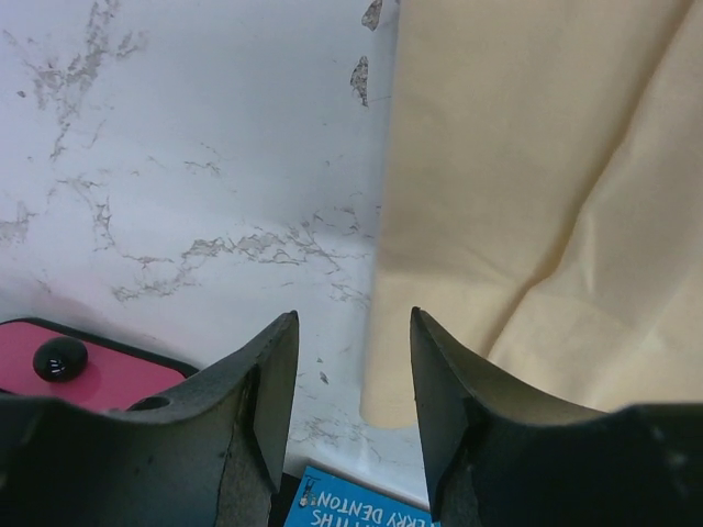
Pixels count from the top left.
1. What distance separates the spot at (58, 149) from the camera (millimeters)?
roughly 216 mm
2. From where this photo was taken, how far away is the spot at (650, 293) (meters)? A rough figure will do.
roughly 0.14 m
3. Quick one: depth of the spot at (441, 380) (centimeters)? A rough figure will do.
roughly 9 cm
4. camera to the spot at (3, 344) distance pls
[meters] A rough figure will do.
roughly 0.31 m
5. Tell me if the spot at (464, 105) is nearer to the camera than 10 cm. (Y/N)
N
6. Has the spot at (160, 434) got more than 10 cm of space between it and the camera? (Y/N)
N
